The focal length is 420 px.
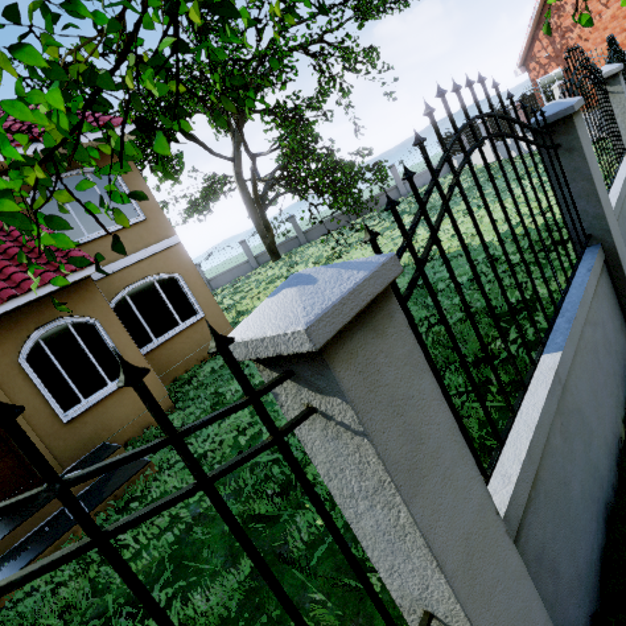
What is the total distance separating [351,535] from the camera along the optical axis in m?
3.93

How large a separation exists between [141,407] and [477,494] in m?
8.40

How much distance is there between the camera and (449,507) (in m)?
1.42

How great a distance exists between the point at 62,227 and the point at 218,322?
408 inches

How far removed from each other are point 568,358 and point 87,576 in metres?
5.41

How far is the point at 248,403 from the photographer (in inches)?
46.4

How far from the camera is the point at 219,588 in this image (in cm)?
370

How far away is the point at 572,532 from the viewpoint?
7.68 feet

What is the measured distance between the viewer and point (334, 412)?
1267 millimetres

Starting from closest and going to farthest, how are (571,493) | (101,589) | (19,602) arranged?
(571,493), (101,589), (19,602)

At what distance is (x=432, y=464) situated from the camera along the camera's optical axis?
140 centimetres

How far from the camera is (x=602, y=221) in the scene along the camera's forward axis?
12.1 ft

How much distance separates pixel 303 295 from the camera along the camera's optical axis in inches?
47.8

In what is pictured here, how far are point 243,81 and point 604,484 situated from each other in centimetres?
373

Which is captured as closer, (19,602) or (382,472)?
(382,472)

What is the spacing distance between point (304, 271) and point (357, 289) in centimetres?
21

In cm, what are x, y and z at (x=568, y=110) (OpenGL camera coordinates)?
(222, 176, -339)

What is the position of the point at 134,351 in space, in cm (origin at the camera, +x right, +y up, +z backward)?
(-355, -76, -891)

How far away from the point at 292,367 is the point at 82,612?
468 centimetres

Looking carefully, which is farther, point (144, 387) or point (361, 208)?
point (361, 208)

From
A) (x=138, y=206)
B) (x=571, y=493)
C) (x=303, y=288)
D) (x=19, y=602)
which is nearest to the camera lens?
(x=303, y=288)

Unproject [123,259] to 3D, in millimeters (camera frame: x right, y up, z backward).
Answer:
(-4718, 1373, -11075)

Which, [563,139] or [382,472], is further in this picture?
[563,139]
